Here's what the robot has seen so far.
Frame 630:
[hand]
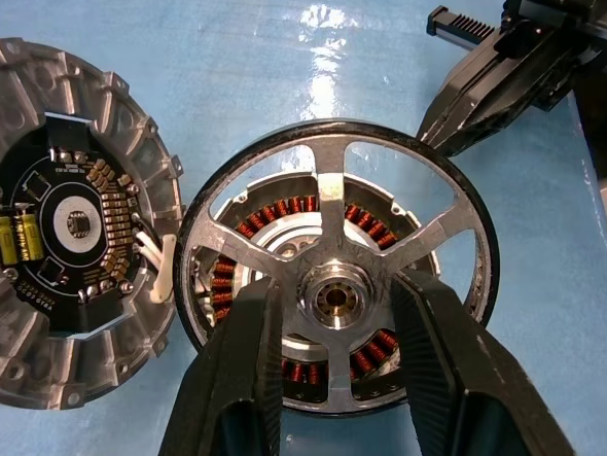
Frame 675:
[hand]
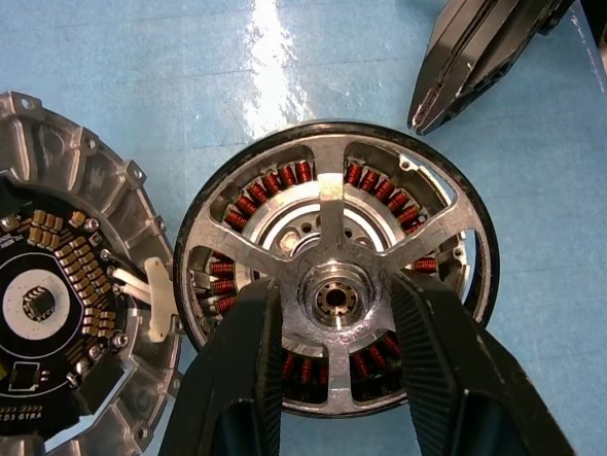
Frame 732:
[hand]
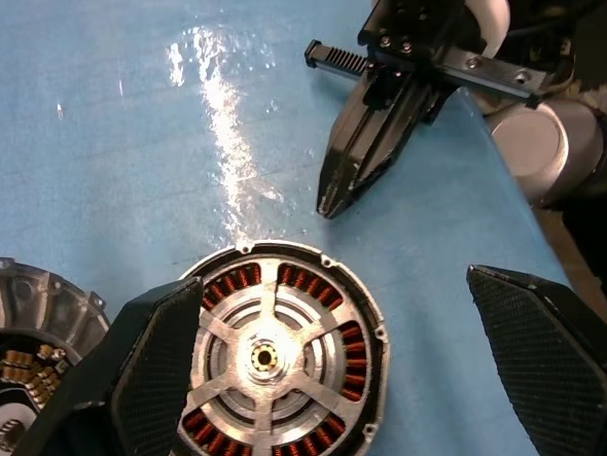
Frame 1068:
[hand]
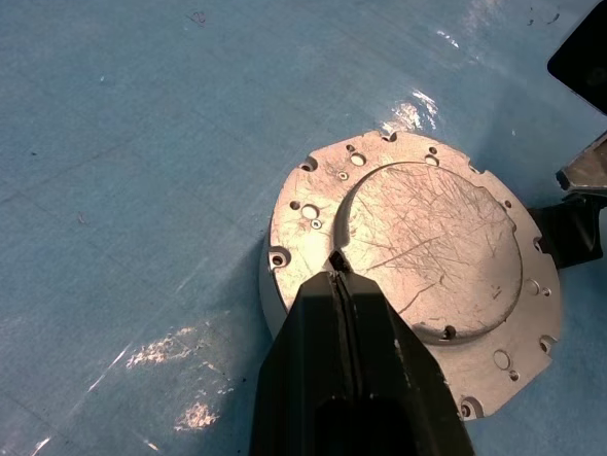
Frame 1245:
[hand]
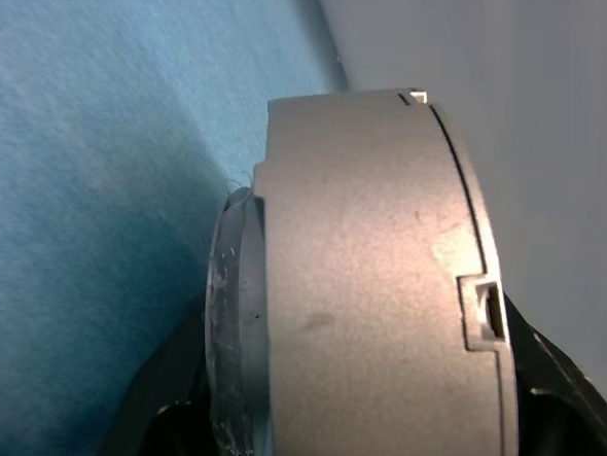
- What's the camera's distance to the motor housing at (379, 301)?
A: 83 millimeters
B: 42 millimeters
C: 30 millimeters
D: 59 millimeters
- D
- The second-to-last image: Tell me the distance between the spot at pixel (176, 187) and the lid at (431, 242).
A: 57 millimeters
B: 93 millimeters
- B
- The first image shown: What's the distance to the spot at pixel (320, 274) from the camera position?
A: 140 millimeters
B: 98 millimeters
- B
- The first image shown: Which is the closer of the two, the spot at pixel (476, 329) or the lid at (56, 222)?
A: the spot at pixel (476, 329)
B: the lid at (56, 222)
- A
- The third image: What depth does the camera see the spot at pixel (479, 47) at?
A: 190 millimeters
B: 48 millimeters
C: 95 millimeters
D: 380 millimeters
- A
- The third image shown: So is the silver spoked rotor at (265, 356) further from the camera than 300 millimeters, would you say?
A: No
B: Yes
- A
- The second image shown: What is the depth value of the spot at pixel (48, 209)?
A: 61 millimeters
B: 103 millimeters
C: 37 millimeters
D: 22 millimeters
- B
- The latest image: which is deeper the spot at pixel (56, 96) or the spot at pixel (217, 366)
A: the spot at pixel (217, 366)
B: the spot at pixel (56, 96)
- B
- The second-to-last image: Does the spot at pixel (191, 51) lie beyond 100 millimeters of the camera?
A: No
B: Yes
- B
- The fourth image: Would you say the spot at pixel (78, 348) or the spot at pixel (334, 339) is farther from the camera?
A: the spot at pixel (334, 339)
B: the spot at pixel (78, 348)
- B
